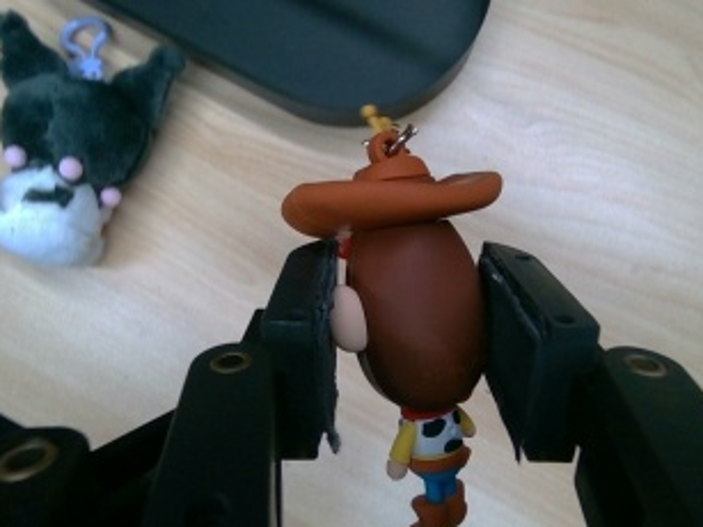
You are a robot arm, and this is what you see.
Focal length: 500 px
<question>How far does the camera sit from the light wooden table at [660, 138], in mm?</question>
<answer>~275 millimetres</answer>
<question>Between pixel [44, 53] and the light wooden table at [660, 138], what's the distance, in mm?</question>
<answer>~341 millimetres</answer>
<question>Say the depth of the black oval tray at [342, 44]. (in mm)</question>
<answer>~286 millimetres</answer>
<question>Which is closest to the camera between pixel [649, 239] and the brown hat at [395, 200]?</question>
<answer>the brown hat at [395, 200]</answer>
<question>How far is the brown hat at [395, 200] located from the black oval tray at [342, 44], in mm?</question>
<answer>~229 millimetres</answer>
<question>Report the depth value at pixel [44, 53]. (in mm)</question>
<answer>~269 millimetres</answer>
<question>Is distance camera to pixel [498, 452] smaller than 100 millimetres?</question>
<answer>no</answer>
